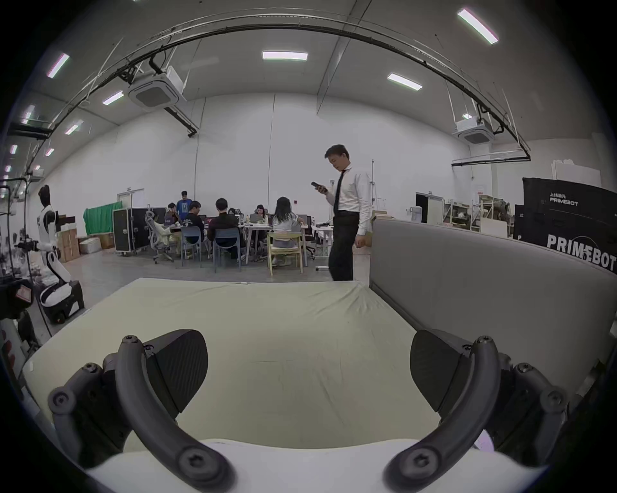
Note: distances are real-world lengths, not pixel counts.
| the spot at pixel (248, 281) to the spot at pixel (223, 330) straight line | 6.5 feet. |
| camera depth of the spot at pixel (285, 144) | 17.8 feet. |
| farther item, the spot at pixel (263, 242) vs the spot at pixel (248, 281) | The spot at pixel (263, 242). |
| the spot at pixel (248, 279) to the spot at pixel (285, 144) dist | 15.6 feet. |
| the spot at pixel (248, 279) distance from lens | 8.9 feet. |
